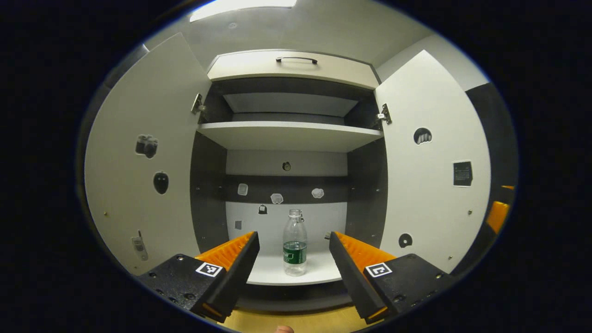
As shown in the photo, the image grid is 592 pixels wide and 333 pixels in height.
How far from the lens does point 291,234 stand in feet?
1.053

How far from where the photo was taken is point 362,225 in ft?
1.325

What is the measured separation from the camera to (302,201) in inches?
20.92

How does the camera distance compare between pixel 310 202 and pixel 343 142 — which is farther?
pixel 310 202

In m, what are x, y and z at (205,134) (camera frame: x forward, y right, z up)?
(0.336, -0.242, 0.103)

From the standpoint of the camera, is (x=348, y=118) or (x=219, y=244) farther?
(x=348, y=118)

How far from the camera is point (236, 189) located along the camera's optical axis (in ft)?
1.704

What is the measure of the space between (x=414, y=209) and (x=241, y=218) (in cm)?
54.8

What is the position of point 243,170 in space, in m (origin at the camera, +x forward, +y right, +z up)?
(0.529, -0.195, -0.009)

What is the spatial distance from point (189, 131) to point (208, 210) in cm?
25.8

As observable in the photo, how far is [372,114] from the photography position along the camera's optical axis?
36.8cm

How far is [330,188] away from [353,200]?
10.3 centimetres

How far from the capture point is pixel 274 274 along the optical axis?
29.8cm

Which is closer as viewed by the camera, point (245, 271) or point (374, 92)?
point (245, 271)

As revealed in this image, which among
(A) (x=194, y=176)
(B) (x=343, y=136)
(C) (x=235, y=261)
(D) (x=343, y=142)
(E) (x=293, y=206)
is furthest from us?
(E) (x=293, y=206)

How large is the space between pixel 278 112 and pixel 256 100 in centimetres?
12.1

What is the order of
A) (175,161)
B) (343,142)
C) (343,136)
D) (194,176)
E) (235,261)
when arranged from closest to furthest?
(235,261) → (175,161) → (194,176) → (343,136) → (343,142)

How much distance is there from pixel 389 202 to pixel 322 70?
1.353 feet

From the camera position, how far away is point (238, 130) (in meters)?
0.329

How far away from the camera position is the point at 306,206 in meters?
0.528

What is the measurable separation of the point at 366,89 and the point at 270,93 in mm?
293

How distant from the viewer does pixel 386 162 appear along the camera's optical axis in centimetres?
32.1

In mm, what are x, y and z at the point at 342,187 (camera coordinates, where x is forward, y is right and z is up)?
(548, 180, -83)
